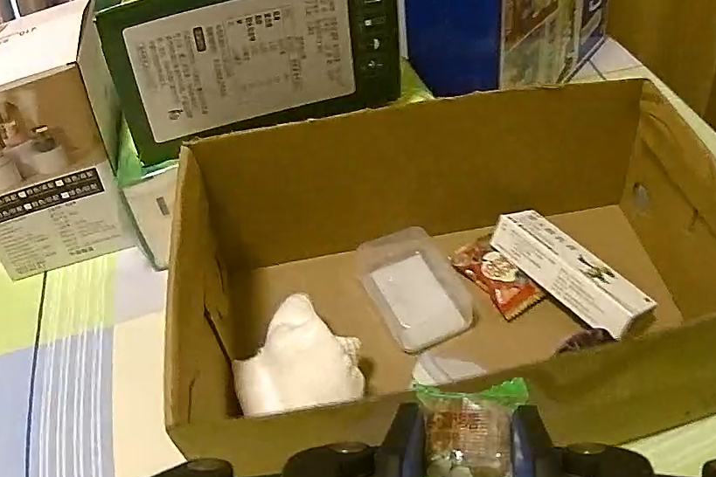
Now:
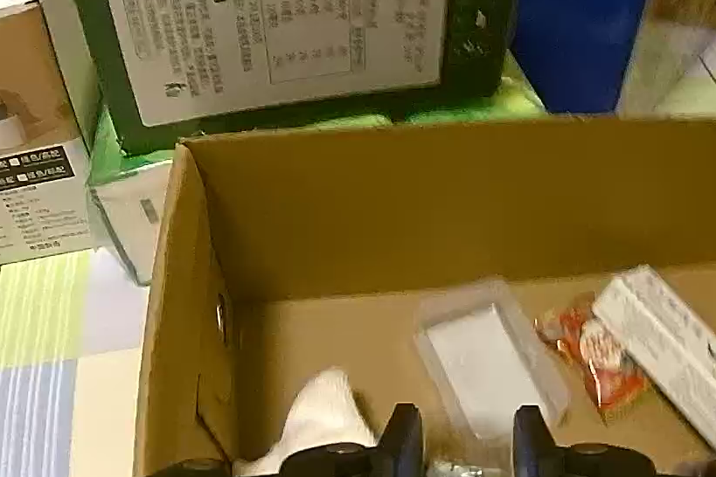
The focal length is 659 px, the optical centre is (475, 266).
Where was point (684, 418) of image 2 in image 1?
[567, 309]
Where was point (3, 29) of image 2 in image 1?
[52, 83]
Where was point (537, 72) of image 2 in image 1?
[429, 75]
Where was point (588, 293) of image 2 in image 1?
[488, 234]
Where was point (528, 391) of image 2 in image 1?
[446, 304]
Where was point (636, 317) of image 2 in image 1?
[521, 241]
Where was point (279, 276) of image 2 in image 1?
[259, 246]
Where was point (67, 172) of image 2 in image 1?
[99, 188]
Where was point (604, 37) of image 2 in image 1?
[477, 46]
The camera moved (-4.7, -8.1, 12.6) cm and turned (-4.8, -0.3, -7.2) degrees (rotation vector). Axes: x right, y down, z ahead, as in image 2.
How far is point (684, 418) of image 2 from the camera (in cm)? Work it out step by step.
Match in image 1: (567, 309)
Lens distortion: too large to triangulate
Depth: about 35.1 cm
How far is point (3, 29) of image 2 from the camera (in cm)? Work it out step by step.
Match in image 1: (52, 83)
Lens distortion: too large to triangulate
Depth: about 24.0 cm
